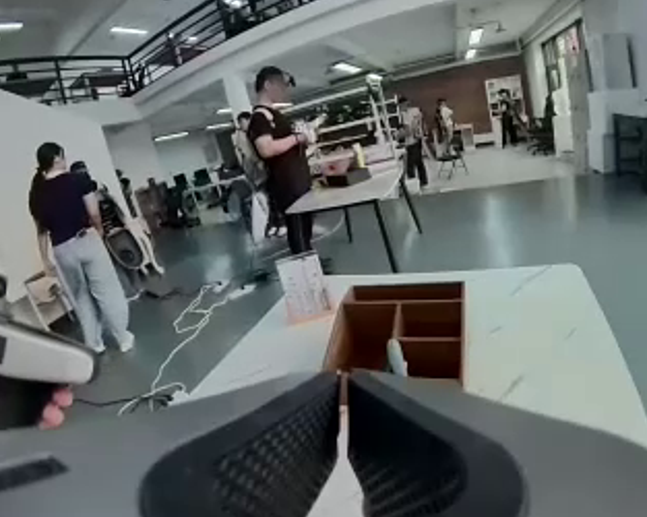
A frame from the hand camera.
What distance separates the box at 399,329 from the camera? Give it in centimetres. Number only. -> 44.6
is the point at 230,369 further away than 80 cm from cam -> no
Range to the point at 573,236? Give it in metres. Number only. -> 2.091
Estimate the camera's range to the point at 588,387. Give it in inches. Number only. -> 12.8
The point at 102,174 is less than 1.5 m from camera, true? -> no
